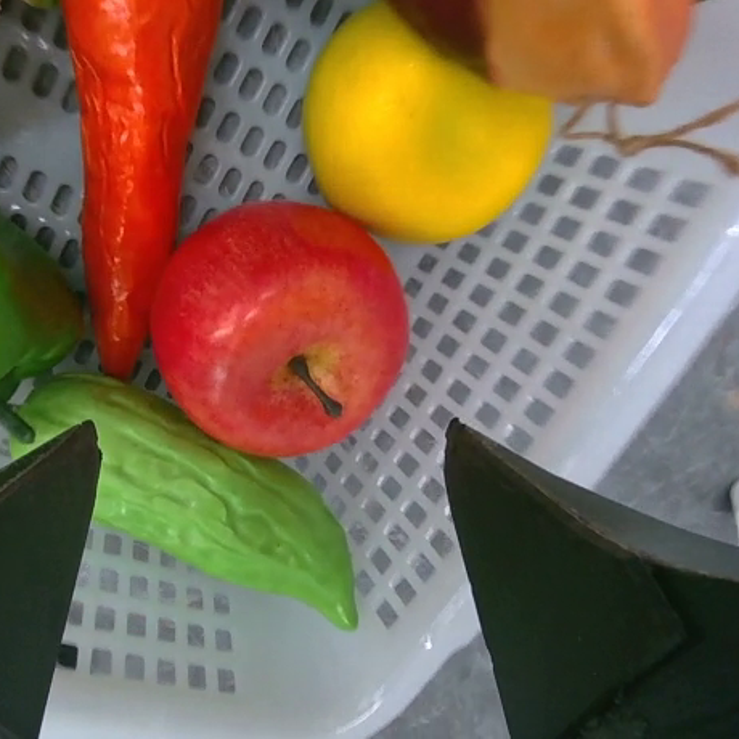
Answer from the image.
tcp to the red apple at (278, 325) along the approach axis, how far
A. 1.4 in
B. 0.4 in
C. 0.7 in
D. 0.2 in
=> A
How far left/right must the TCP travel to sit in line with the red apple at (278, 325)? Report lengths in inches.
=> right by 0.1 in
